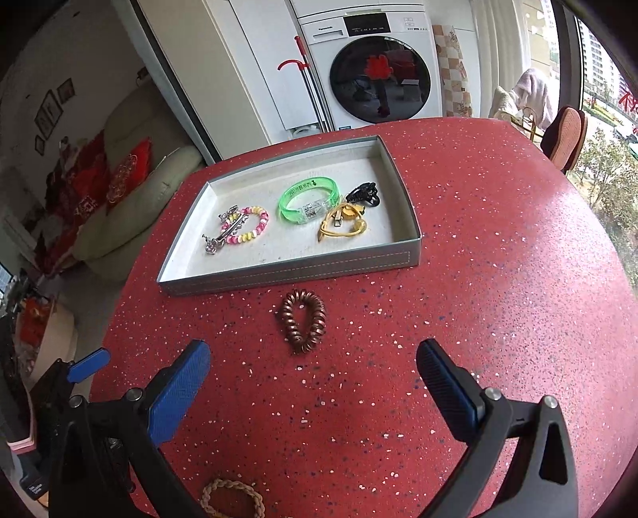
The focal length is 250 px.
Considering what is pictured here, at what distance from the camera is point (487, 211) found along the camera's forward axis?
0.218 meters

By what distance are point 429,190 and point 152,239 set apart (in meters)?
0.477

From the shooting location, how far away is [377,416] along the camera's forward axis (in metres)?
0.149

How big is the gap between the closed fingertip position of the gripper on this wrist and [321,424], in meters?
0.081

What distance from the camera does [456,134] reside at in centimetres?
32.1

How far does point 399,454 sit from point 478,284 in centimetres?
15.3

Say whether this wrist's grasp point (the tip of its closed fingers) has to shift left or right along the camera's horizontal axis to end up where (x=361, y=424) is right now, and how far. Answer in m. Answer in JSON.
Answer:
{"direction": "right", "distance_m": 0.034}

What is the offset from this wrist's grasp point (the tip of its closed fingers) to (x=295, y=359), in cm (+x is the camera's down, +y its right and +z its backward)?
(3.6, -1.5, -6.5)

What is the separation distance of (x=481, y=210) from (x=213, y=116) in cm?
106.6

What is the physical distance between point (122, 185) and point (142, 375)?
1.315 meters

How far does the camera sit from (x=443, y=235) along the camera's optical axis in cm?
22.0

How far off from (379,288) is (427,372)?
12.2 centimetres

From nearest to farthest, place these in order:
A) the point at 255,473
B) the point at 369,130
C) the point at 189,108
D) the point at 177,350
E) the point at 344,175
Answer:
the point at 255,473 < the point at 177,350 < the point at 344,175 < the point at 369,130 < the point at 189,108

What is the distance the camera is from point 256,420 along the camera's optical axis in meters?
0.170

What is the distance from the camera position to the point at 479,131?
31.3cm

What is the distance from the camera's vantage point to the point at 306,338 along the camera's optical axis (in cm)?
20.2

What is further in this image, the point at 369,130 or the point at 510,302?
the point at 369,130

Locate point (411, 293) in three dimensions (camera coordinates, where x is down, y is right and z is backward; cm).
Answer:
(1.8, 8.5, -19.7)

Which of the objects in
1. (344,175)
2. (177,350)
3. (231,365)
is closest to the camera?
(231,365)

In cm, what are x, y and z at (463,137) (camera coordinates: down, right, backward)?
(-23.0, 25.7, -31.3)

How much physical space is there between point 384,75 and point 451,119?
801 mm

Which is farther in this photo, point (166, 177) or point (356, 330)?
point (166, 177)

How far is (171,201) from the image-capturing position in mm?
476

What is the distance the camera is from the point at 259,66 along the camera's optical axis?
0.871 metres

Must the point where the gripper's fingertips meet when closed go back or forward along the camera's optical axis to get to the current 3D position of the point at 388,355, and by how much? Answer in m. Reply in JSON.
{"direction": "forward", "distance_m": 0.045}

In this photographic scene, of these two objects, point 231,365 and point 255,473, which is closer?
point 255,473

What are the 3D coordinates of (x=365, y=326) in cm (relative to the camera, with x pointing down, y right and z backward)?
(4.4, 4.3, -19.3)
